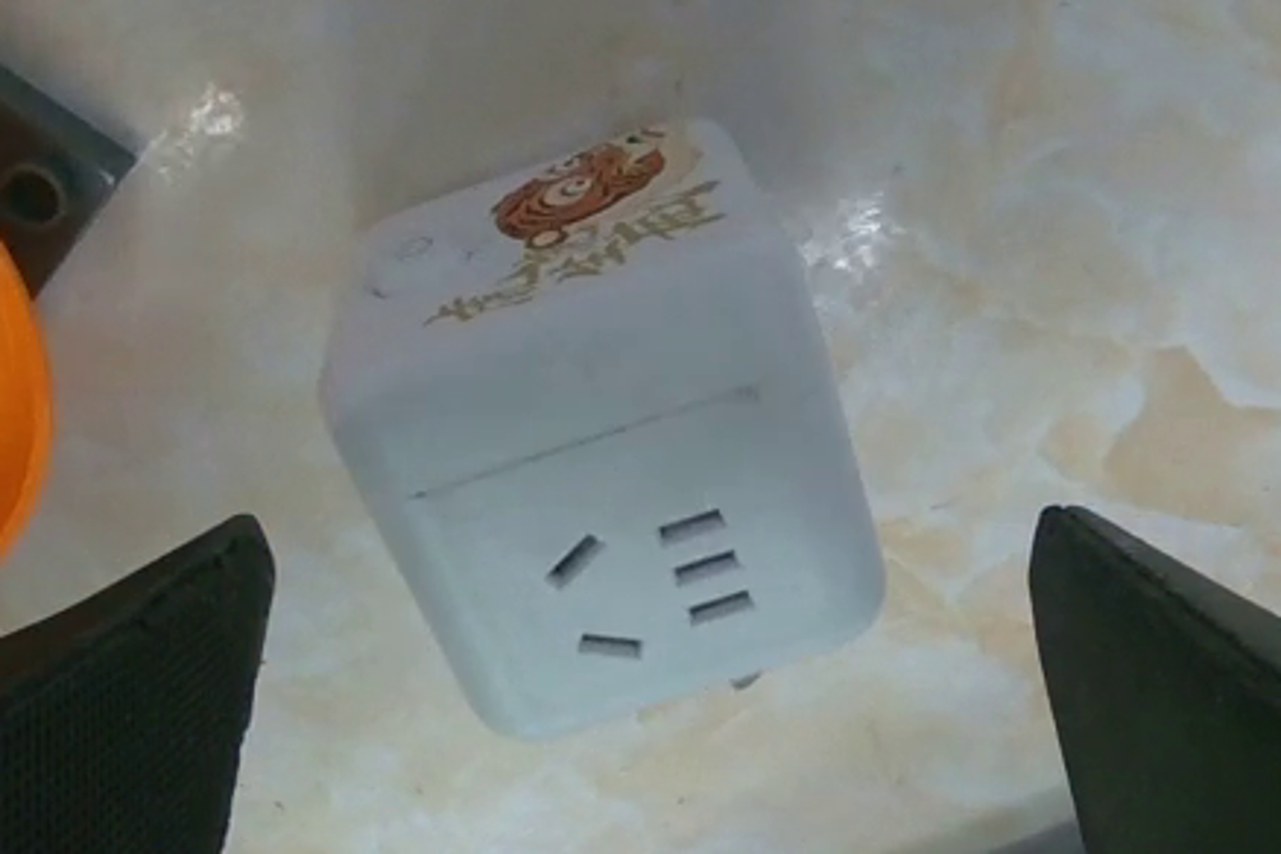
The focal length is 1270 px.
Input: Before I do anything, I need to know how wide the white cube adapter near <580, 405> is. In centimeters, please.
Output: 5 cm
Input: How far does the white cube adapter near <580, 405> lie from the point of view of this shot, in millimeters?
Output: 139 mm
